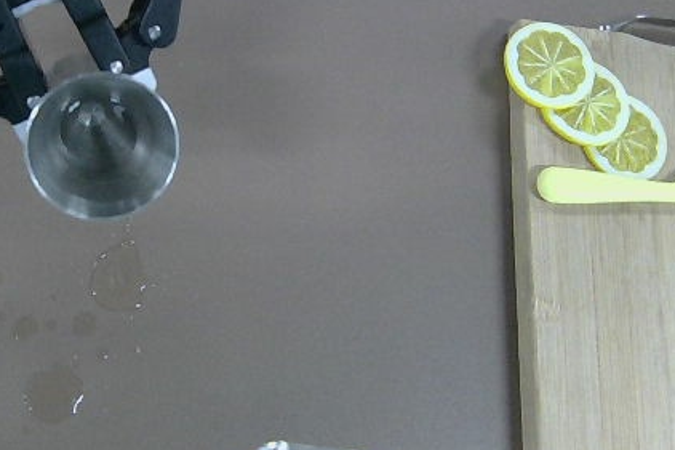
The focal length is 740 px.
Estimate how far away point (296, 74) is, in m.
0.455
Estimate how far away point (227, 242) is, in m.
0.423
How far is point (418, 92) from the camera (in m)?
0.468
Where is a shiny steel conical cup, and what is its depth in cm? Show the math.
Position in the image: (101, 144)
Edge pixels: (26, 145), (178, 145)
Size in pixels = 178 - 26 = 152 px
Physical size ≈ 4.6 cm
Distance from the camera = focal length × physical size / size in pixels = 740 × 4.6 / 152 = 22.4 cm
